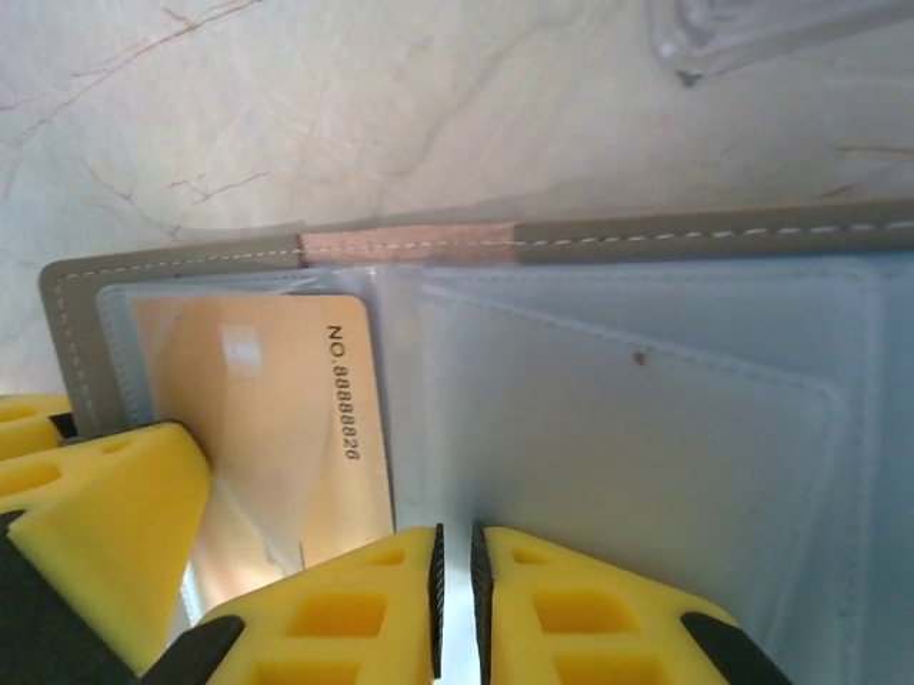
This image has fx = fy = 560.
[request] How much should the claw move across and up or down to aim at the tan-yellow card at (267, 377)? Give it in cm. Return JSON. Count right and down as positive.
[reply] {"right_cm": -3.6, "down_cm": -2.0}
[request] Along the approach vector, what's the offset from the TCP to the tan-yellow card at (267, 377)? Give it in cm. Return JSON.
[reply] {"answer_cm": 2.4}
